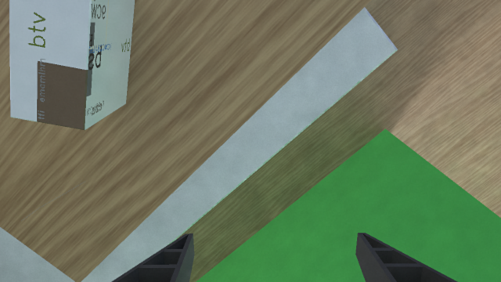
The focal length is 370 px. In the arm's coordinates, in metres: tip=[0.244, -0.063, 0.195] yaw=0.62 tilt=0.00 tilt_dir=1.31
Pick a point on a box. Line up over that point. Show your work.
Box: at (69, 59)
Going straight down, the gripper lands at: (262, 132)
Offset right in the image ≈ -0.117 m
Offset up in the image ≈ 0.070 m
Image right, in the arm's axes = (cos(yaw), sin(yaw)) = (cos(0.62), sin(0.62)) = (0.814, 0.581)
Image up, in the arm's axes = (-sin(yaw), cos(yaw)) = (-0.581, 0.814)
Move = offset right · image right + offset up · image up = -0.117 · (0.814, 0.581) + 0.070 · (-0.581, 0.814) = (-0.136, -0.011) m
New position = tip + move = (0.244, -0.063) + (-0.136, -0.011) = (0.108, -0.074) m
Length of the move = √((-0.136)² + (-0.011)²) = 0.136 m
Lined up already (within 0.02 m)? 0.136 ≥ 0.02, so no
